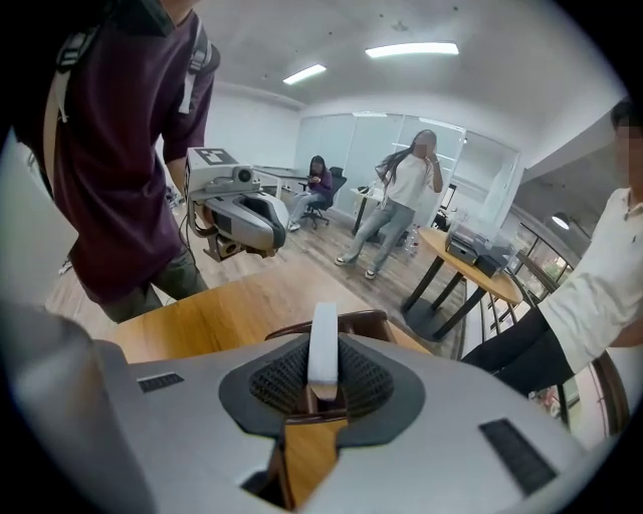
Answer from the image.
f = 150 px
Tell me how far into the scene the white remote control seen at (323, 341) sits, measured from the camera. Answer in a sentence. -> In this image, the depth of the white remote control seen at (323, 341) is roughly 0.3 ft.
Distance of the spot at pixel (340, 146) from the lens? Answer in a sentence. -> The depth of the spot at pixel (340, 146) is 11.5 ft.
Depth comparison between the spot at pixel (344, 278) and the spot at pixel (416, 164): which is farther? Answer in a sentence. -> Of the spot at pixel (344, 278) and the spot at pixel (416, 164), the one with the larger depth is the spot at pixel (344, 278).
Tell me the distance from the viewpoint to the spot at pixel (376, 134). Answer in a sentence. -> The distance from the camera to the spot at pixel (376, 134) comes out to 9.0 ft.
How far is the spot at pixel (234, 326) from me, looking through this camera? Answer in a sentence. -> Seen from the camera, the spot at pixel (234, 326) lies at a depth of 0.8 ft.
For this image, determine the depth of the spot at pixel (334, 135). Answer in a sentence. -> From where the picture was taken, the spot at pixel (334, 135) is about 11.6 ft away.
